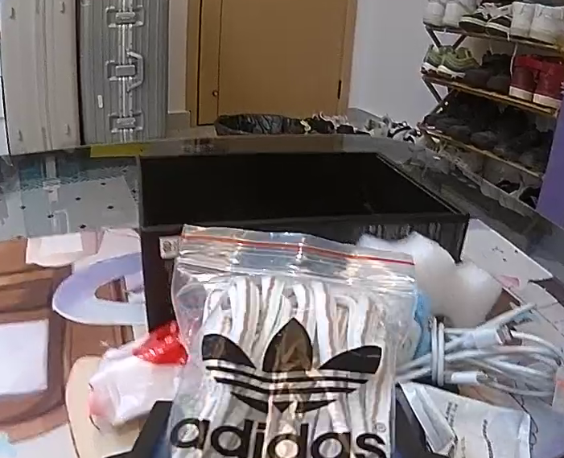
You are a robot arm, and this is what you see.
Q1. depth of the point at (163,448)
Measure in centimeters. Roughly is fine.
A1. About 9 centimeters

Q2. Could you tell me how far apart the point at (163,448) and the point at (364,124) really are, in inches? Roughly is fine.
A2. About 96 inches

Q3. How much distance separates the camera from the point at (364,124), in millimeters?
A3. About 2424 millimeters

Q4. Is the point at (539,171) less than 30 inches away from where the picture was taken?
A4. No

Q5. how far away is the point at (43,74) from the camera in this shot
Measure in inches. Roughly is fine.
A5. About 65 inches

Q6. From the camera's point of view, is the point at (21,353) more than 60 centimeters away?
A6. No

